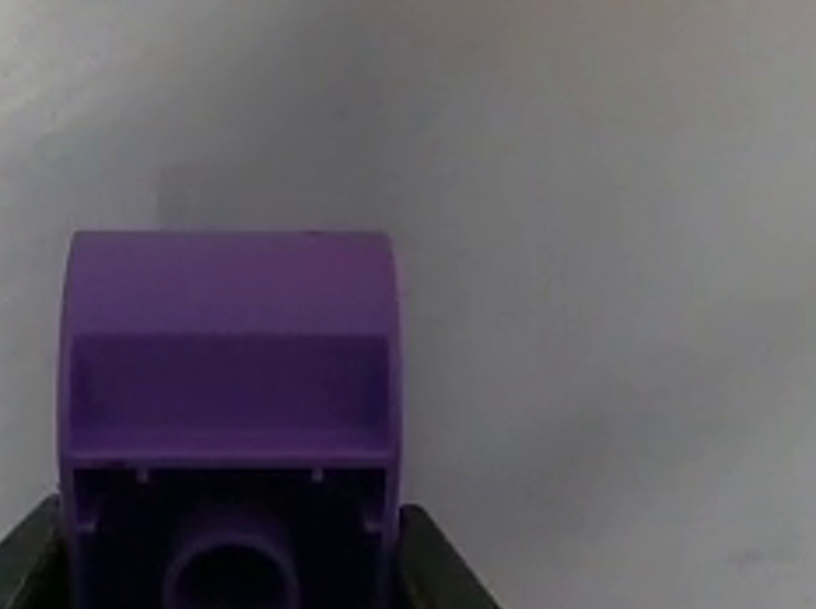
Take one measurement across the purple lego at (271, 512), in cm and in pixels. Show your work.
Physical span ~ 3.0 cm
Endpoints: (64, 512), (393, 512)
Span in pixels = 393 - 64 = 329 px
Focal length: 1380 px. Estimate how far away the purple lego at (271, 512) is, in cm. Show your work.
Depth = focal length * physical span / span in pixels = 1380 * 3.0 / 329 = 12.6 cm
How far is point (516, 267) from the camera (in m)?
0.169
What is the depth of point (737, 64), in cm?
16.5
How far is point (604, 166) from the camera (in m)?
0.166
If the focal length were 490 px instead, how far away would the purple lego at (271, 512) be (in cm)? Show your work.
Depth = focal length * physical span / span in pixels = 490 * 3.0 / 329 = 4.5 cm
